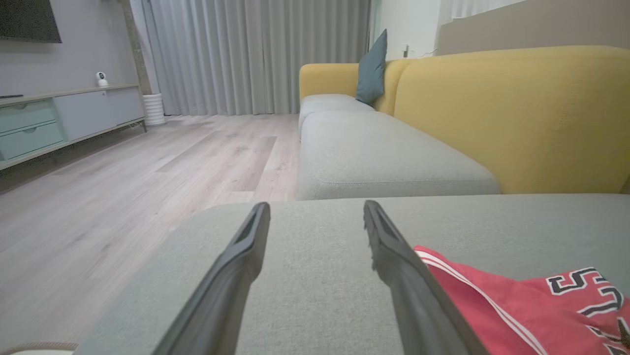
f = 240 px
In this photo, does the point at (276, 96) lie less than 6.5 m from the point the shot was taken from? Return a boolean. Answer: True
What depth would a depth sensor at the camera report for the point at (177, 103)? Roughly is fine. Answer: 3.5 m.
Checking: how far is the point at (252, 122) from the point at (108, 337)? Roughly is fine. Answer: 3.1 m.
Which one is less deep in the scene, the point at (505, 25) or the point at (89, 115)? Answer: The point at (505, 25).
